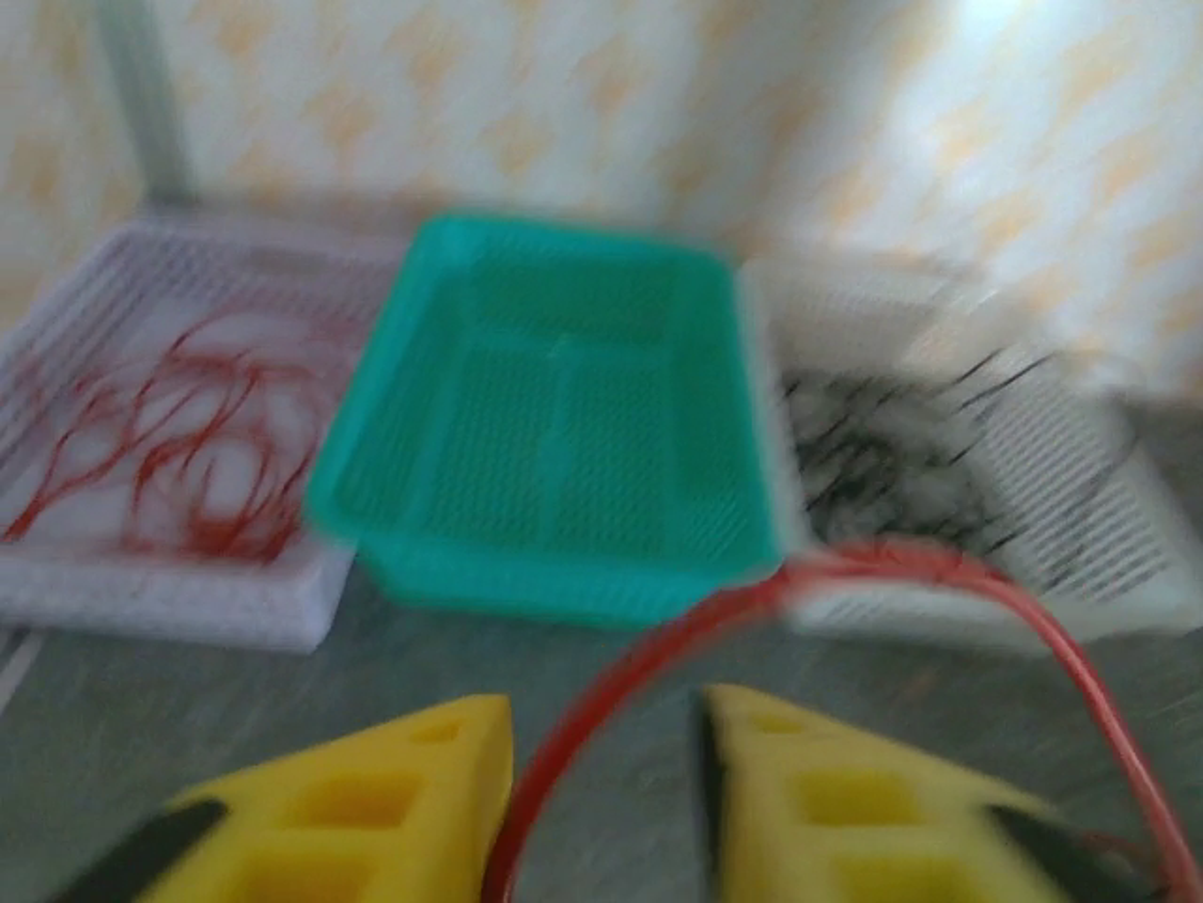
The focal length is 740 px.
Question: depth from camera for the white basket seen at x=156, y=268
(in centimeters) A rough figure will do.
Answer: 62 centimeters

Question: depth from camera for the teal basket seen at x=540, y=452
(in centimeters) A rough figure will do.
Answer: 58 centimeters

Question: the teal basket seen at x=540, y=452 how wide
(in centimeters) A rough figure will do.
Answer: 26 centimeters

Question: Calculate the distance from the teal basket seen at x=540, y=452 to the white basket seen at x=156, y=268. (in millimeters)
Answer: 365 millimeters

